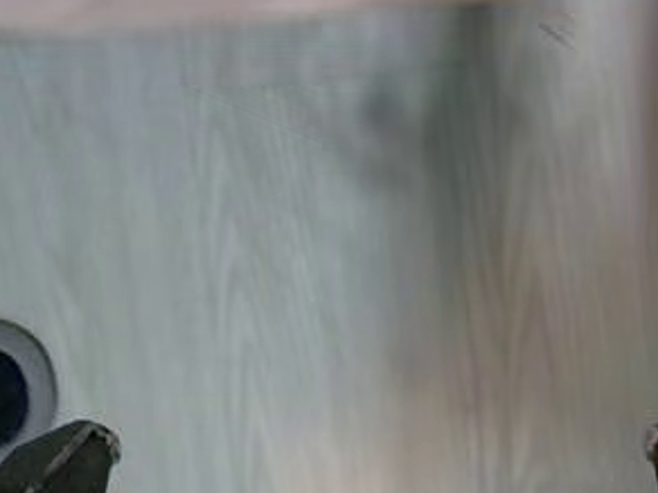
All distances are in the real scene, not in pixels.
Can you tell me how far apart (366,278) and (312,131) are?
0.10 meters

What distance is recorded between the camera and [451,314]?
1.798ft

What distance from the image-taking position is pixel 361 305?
57.3 cm

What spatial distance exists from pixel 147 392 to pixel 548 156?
0.33 meters

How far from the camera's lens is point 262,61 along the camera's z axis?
0.58 meters

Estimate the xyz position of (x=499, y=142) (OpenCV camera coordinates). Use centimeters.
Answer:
(9.5, -5.7, 52.2)

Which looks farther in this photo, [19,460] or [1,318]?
[1,318]

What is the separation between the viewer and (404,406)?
1.873 ft

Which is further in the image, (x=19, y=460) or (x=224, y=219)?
(x=224, y=219)

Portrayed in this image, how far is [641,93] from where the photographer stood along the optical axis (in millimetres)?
487

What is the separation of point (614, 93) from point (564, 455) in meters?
0.21

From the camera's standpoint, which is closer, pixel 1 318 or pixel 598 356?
pixel 598 356

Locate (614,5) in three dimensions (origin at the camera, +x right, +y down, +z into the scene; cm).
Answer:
(14.8, -12.4, 48.9)

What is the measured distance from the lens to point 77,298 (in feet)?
2.19

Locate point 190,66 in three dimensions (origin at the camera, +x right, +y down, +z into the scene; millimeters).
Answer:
(-88, -114, 599)

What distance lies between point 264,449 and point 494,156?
0.25 m

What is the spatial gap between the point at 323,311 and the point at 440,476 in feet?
0.42

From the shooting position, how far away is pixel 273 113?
0.58 meters

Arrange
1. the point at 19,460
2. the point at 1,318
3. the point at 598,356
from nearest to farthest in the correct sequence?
1. the point at 19,460
2. the point at 598,356
3. the point at 1,318

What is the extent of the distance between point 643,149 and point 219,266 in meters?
0.27

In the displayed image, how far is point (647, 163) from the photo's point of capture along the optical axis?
48.9cm

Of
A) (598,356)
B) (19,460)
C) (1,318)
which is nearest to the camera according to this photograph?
(19,460)

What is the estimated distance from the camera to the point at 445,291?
0.55 metres
